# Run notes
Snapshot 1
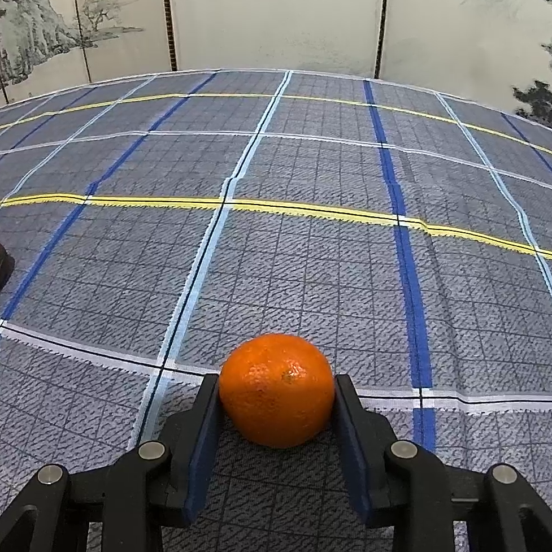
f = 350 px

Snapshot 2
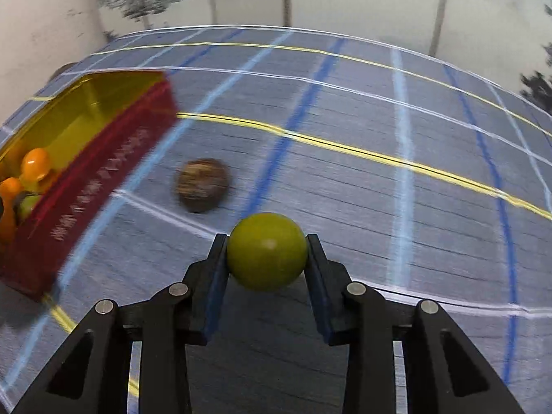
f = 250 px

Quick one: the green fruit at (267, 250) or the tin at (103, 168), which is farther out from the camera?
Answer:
The tin
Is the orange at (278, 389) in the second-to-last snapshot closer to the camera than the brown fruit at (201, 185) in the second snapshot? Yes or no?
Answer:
Yes
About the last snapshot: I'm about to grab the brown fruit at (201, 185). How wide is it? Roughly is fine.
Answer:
Approx. 0.04 m
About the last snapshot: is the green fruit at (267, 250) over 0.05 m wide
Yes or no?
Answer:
No
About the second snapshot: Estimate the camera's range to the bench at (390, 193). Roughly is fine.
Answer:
Approx. 0.17 m
